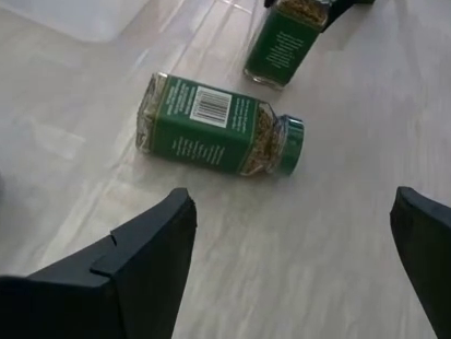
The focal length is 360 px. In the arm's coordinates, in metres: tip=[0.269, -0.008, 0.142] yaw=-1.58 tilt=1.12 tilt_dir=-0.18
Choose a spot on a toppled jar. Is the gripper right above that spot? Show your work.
Toppled jar: at (218, 125)
Where the gripper would land: (204, 323)
Gap right in the image ≈ -0.014 m (as if seen from straight overhead; perspective puts the point's pixel right of the landing spot)
Gap up in the image ≈ 0.101 m
Image right, in the arm's axes = (cos(yaw), sin(yaw)) = (cos(-1.58), sin(-1.58)) = (-0.009, -1.000)
Image up, in the arm's axes = (-sin(yaw), cos(yaw)) = (1.000, -0.009)
Move = gap right * image right + gap up * image up = -0.014 * (-0.009, -1.000) + 0.101 * (1.000, -0.009) = (0.101, 0.013) m
Target = tip + move = (0.269, -0.008) + (0.101, 0.013) = (0.370, 0.005) m
Distance to move = sqrt(0.101^2 + 0.013^2) = 0.102 m
Lined up (within 0.02 m)? 0.102 >= 0.02, so no
